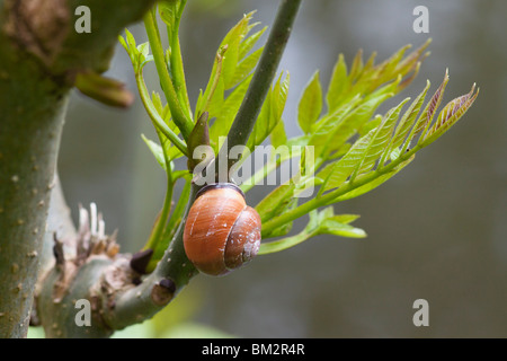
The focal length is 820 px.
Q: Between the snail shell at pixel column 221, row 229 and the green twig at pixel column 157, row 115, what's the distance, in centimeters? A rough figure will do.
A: approx. 3 cm
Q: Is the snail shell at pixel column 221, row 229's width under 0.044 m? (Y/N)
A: Y
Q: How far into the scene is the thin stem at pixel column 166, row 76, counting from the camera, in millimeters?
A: approx. 181 mm
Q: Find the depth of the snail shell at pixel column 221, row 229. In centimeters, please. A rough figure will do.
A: approx. 18 cm
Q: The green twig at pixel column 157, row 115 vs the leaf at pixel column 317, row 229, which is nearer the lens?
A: the green twig
